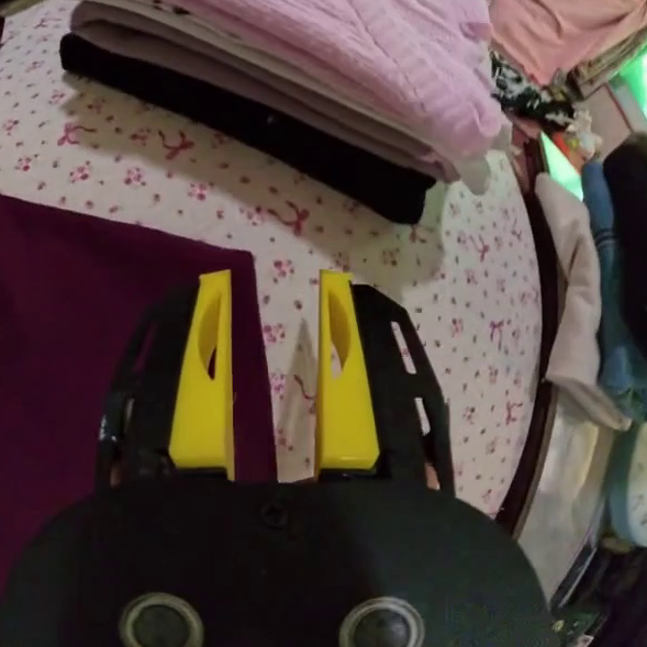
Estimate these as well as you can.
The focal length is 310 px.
Please report the distance between the lens and the spot at pixel x=93, y=339. Measure in mm. Format: JSON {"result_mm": 167}
How far away from the viewer does the spot at pixel x=256, y=355 sit, in mm? Format: JSON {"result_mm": 204}
Depth of the spot at pixel x=276, y=475 from the viewer, in mm? Format: JSON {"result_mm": 208}
